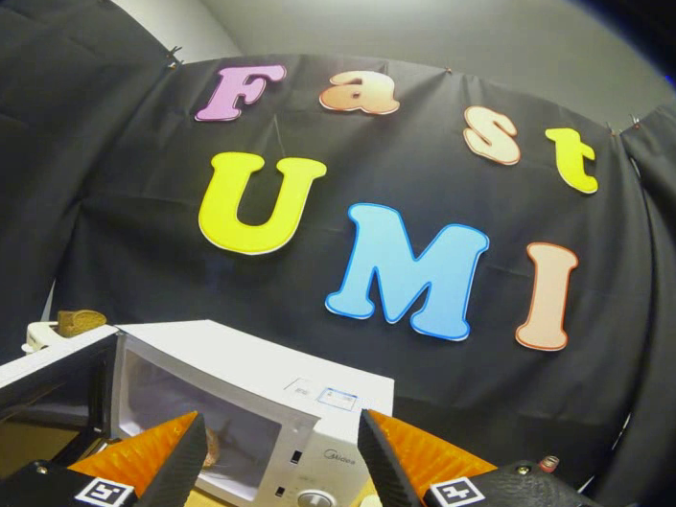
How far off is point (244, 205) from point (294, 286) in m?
0.28

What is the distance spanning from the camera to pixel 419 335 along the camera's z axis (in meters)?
0.66

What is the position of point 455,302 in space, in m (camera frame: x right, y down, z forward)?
(0.277, 0.119, 0.667)

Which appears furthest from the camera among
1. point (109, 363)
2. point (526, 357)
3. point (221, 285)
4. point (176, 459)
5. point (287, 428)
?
point (221, 285)

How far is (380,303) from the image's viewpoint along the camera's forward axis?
0.69 meters

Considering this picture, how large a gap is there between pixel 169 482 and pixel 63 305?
1025 mm

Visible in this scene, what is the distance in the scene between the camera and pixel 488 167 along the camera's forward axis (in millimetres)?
738

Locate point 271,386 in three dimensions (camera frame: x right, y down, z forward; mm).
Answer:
(-73, 175, 317)

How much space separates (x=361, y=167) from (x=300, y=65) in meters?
0.56

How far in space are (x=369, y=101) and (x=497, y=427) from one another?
105.8 centimetres

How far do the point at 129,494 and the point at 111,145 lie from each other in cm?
127.8

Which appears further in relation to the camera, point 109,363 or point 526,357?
point 526,357

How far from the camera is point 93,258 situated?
75.6 centimetres

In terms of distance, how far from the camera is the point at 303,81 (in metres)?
0.88

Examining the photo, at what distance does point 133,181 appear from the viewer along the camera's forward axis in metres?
0.82

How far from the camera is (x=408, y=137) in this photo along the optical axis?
78.3 centimetres

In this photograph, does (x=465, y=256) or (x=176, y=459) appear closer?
(x=176, y=459)

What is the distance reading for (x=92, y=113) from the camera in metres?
0.83

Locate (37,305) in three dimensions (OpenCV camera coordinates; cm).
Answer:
(-95.1, 15.4, 61.5)

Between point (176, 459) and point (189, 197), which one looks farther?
point (189, 197)

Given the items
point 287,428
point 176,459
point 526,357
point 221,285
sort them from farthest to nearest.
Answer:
point 221,285 > point 526,357 > point 287,428 > point 176,459

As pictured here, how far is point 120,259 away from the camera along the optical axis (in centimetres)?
76.4

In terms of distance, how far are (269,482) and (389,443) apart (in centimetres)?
26.1
